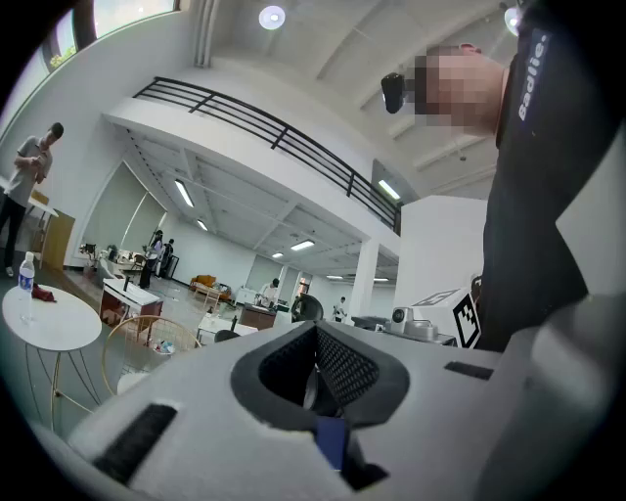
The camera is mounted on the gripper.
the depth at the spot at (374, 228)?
2.61 m
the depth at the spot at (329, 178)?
2.44 m
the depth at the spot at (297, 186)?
1.94 m
